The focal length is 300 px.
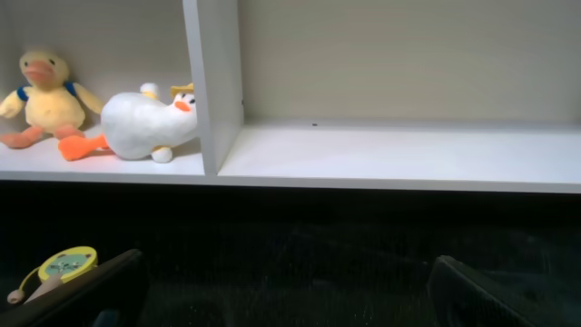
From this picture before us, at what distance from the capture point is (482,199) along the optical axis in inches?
15.72

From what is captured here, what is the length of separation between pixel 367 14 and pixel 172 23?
0.867 ft

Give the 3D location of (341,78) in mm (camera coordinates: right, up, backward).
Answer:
(80, 133, -451)

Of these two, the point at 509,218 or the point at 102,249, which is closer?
the point at 102,249

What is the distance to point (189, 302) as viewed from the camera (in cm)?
28.2

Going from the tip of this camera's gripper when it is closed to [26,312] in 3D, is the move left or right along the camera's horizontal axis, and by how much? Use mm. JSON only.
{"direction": "left", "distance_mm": 56}

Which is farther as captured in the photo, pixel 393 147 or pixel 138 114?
pixel 393 147

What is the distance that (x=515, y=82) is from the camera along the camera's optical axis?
1.450 ft

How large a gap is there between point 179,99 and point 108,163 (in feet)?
0.357

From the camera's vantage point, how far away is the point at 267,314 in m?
0.269

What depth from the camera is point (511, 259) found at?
1.053ft

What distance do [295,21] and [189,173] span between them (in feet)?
0.853

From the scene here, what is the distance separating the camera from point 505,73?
0.437m

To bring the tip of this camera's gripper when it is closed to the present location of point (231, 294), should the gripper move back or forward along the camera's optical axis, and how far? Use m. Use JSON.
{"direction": "forward", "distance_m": 0.190}

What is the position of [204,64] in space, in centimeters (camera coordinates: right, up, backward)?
(-8.1, 9.8, -28.6)

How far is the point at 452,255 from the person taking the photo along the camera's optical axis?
328 mm

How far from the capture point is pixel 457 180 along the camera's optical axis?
310 millimetres

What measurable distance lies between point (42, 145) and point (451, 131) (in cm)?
56.0

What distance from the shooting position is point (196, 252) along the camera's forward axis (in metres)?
0.339

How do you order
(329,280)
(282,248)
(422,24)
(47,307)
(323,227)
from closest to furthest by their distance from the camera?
(47,307), (329,280), (282,248), (323,227), (422,24)

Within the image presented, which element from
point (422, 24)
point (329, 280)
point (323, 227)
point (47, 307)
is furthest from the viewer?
point (422, 24)

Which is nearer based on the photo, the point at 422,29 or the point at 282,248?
the point at 282,248

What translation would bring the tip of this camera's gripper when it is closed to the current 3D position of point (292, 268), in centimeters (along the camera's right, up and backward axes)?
(0.4, -7.8, -21.8)

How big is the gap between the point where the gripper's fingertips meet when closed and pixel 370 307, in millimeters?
216

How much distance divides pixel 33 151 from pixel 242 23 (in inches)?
12.52

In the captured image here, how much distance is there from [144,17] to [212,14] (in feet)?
0.470

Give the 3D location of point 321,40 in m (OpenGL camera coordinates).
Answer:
(0.047, 0.182, -0.428)
